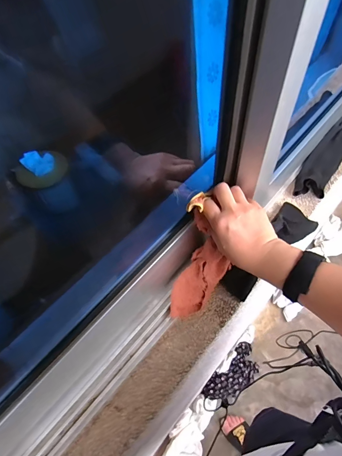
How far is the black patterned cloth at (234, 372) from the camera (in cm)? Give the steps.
Opposite edges: (250, 343), (204, 398)
Real size ≈ 30.3 cm
Apparent size = √((250 − 204)² + (398 − 343)²) = 72 px
Focal length ≈ 300 px
Depth = focal length × real size / apparent size = 300 × 30.3 / 72 = 126.2 cm
